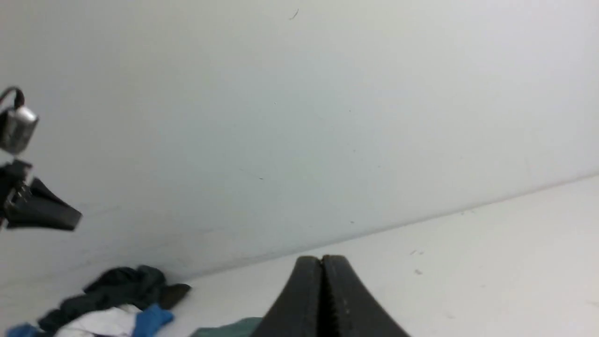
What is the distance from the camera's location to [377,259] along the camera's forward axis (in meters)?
0.780

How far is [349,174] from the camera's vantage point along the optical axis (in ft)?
2.711

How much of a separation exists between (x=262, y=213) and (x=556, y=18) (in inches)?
24.64

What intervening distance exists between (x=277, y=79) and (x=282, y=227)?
1.037ft

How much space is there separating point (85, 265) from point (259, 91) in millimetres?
606

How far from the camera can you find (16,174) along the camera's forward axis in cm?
51.2

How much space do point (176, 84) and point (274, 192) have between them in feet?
0.905

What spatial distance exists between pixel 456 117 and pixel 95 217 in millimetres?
764

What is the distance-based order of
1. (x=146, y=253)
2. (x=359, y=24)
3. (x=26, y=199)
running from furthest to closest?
(x=146, y=253) → (x=359, y=24) → (x=26, y=199)

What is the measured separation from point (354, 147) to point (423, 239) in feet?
0.702

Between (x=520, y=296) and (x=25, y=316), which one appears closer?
(x=520, y=296)

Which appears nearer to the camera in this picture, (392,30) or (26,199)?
(26,199)

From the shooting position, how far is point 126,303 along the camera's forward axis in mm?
855

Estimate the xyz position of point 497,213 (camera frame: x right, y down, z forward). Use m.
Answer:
(0.342, 0.068, 0.772)

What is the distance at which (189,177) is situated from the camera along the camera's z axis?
2.807 ft

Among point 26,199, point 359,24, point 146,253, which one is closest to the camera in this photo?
point 26,199

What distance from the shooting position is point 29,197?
495 mm

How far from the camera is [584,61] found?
0.695 m

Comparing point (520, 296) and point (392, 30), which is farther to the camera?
point (392, 30)

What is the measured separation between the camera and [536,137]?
751 mm

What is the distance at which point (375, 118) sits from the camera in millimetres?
769

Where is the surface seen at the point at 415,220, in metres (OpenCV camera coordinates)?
(0.213, 0.088, 0.844)

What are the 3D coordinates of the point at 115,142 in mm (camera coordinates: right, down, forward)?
(-374, -66, 826)
